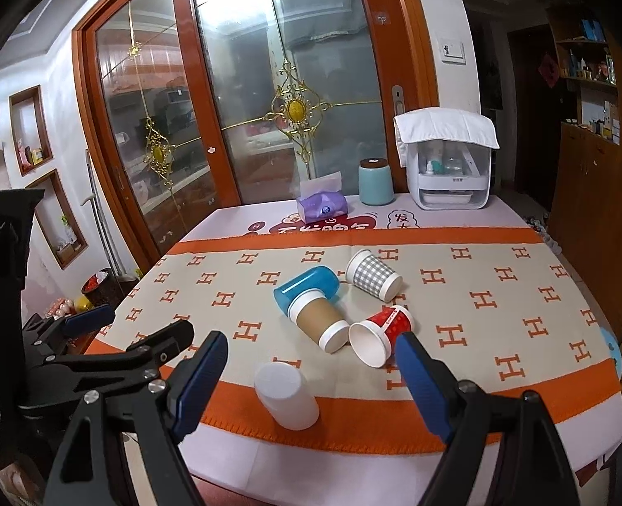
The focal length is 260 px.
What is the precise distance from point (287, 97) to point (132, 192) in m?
0.993

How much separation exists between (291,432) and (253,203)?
901 millimetres

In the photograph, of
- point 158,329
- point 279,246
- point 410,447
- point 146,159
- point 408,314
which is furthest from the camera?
point 146,159

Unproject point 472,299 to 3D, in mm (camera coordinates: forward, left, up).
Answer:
(389, -295, -82)

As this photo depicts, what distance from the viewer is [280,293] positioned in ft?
1.391

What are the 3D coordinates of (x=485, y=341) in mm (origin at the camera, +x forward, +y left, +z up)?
(312, -277, -136)

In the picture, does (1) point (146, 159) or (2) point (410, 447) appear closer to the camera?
(2) point (410, 447)

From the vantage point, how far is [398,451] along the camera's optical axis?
0.217 meters

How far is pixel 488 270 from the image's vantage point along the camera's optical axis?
44.0 centimetres

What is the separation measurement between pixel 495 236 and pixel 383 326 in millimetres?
465

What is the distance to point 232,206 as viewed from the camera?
102.5 cm

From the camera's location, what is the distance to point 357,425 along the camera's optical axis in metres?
0.259

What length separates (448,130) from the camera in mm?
546

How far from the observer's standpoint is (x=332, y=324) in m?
0.345

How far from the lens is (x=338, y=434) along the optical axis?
253mm

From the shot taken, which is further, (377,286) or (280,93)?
(280,93)

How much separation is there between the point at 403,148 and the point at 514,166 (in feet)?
8.920

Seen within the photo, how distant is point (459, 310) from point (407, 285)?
0.115 meters

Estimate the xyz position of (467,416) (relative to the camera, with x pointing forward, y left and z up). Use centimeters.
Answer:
(6.0, -5.3, -5.4)

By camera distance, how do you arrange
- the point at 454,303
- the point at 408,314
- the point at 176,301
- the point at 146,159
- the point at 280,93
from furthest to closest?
1. the point at 146,159
2. the point at 280,93
3. the point at 176,301
4. the point at 454,303
5. the point at 408,314

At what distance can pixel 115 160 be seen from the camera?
39.61 inches

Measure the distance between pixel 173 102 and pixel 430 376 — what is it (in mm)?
1311
